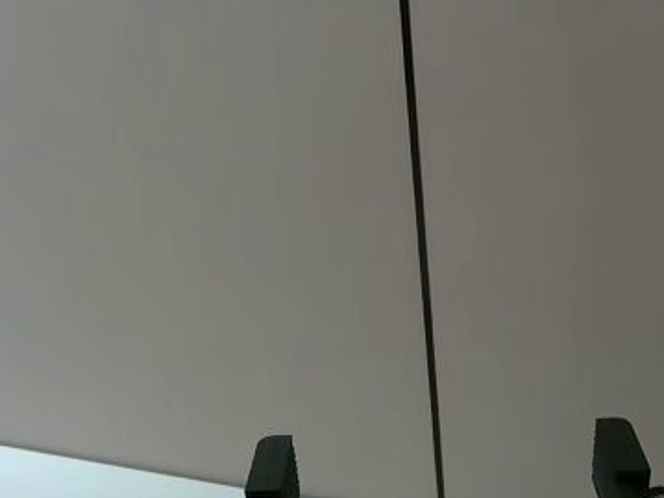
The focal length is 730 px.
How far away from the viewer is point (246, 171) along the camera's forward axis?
383 millimetres

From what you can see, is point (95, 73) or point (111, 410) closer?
point (95, 73)

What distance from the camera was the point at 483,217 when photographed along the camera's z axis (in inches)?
13.45

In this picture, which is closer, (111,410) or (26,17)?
(26,17)

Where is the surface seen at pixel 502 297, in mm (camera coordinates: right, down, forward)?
(86, 24, 360)

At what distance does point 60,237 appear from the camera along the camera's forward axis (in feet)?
1.516

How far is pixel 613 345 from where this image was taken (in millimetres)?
348

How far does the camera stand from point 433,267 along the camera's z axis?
36.8 cm

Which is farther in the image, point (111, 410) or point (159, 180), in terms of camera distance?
point (111, 410)

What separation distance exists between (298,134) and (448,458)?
0.214m

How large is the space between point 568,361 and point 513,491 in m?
0.109

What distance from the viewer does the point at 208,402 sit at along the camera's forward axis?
49.0 cm

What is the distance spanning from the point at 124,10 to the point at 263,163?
9.8 centimetres

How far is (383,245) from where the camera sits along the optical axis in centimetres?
37.3

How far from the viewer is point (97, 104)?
0.399 m

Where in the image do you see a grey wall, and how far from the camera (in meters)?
(121, 65), 0.380 meters

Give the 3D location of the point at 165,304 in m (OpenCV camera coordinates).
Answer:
(-0.099, 0.033, 0.458)

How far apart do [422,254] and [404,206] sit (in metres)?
0.028
